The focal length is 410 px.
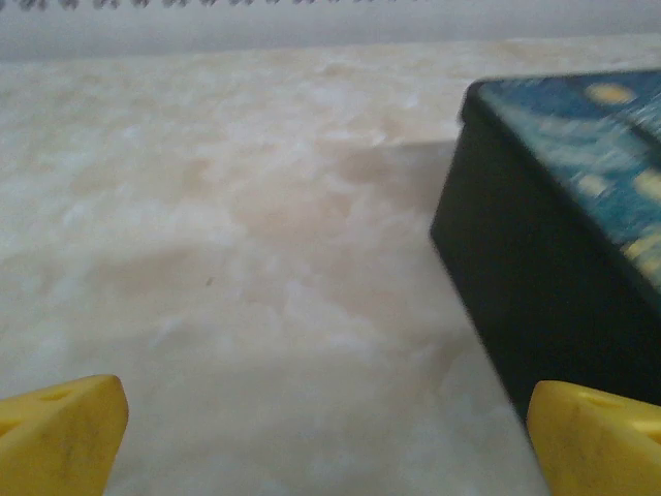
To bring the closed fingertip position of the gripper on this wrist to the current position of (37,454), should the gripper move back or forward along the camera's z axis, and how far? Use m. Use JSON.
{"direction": "back", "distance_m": 0.026}

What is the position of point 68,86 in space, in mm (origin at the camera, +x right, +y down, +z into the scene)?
(-213, -138, 336)

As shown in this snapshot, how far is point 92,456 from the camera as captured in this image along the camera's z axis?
8.3cm

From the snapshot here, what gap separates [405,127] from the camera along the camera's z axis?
30.5 centimetres

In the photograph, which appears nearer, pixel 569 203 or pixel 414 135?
pixel 569 203

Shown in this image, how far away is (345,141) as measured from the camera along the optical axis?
0.954 feet

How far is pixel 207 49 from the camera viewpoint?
39.8cm

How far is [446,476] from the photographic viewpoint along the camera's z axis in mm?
147

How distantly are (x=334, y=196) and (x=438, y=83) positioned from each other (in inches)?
7.19

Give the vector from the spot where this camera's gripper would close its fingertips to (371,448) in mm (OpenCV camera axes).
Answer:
(17, 40, 59)

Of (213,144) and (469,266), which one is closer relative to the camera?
(469,266)

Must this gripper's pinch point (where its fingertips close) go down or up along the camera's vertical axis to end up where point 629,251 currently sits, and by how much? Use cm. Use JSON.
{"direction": "up", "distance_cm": 3.4}

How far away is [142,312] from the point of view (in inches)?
7.48

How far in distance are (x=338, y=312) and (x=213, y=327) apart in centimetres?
5.8

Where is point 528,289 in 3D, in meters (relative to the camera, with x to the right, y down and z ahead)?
(0.074, 0.014, 0.145)

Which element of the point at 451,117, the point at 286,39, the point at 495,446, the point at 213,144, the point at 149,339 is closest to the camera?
the point at 495,446

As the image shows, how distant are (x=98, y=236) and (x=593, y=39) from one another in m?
0.517

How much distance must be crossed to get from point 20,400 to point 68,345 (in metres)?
0.114

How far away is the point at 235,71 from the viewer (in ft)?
1.182

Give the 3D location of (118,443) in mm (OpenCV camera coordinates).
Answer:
(-48, 45, 93)

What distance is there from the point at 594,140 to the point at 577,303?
63mm

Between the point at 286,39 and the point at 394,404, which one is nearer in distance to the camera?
the point at 394,404

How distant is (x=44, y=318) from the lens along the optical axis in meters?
0.186

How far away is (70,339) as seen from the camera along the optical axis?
0.180 m

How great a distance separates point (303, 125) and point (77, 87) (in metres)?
0.197

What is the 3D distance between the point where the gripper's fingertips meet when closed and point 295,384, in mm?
79

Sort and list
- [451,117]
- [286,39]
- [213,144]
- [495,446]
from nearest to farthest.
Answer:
[495,446], [213,144], [451,117], [286,39]
